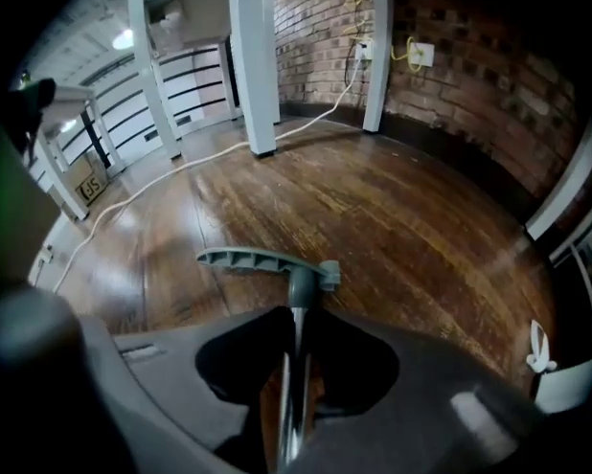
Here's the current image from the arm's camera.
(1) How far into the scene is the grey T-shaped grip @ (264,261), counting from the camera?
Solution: About 122 millimeters
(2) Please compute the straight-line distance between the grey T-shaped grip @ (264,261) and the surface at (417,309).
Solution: About 152 millimeters
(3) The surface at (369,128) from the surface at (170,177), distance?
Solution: About 744 millimeters
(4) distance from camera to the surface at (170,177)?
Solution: About 335 millimeters
